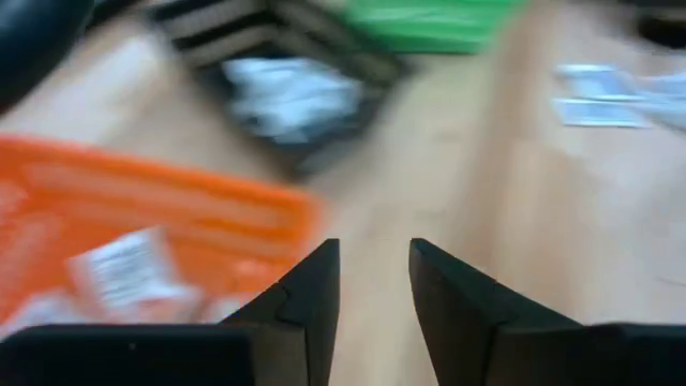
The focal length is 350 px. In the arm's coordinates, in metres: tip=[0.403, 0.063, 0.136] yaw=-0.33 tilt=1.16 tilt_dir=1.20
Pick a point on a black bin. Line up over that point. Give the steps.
Black bin: at (218, 31)
Where the gripper would land: (349, 361)
Offset right in the image ≈ -0.107 m
Offset up in the image ≈ 0.212 m
Image right, in the arm's axes = (cos(yaw), sin(yaw)) = (cos(-0.33), sin(-0.33)) = (0.946, -0.324)
Image up, in the arm's axes = (-sin(yaw), cos(yaw)) = (0.324, 0.946)
Move = offset right · image right + offset up · image up = -0.107 · (0.946, -0.324) + 0.212 · (0.324, 0.946) = (-0.033, 0.235) m
New position = tip + move = (0.403, 0.063) + (-0.033, 0.235) = (0.370, 0.298) m
Distance to move = √((-0.033)² + 0.235²) = 0.237 m
Lined up before moving (within 0.02 m)? 0.237 ≥ 0.02, so no
